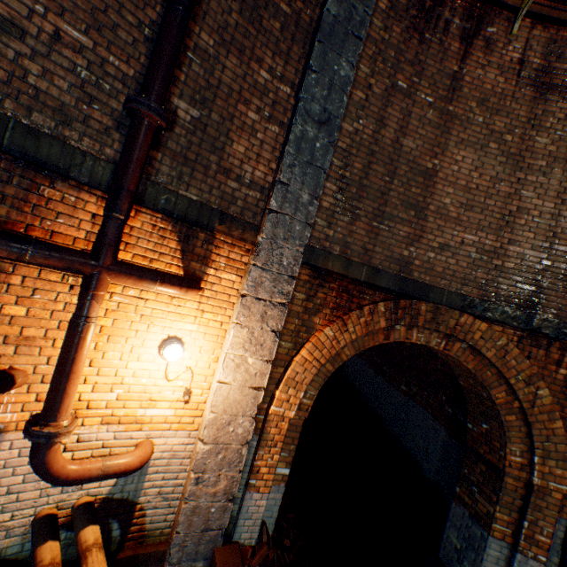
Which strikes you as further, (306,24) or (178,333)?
(306,24)

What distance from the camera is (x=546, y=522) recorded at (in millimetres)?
4098

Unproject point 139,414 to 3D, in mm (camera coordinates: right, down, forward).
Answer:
(-1691, 1535, 3330)

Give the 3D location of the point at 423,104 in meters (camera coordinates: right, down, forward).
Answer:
(2.22, -2.84, 4.51)

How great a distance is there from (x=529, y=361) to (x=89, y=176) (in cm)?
631

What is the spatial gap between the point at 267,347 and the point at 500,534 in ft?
15.3

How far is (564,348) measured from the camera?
4.34 metres

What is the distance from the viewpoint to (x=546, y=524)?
4.09 m

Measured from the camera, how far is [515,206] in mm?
4582

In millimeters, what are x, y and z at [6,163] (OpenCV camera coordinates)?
(-2293, -994, 2348)

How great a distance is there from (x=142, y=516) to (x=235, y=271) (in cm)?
323

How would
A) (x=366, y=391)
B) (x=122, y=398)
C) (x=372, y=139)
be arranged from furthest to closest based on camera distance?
(x=366, y=391)
(x=372, y=139)
(x=122, y=398)

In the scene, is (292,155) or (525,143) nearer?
(292,155)

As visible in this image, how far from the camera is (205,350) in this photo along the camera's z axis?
11.9 feet

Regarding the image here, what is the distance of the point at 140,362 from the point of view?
128 inches

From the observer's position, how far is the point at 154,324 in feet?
10.8

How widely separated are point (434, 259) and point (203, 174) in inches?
145

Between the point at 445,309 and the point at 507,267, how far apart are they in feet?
4.14

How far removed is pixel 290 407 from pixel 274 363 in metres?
0.66

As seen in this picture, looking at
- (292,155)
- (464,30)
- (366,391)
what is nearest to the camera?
(292,155)

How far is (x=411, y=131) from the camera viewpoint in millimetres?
4480

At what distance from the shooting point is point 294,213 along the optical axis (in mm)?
3777
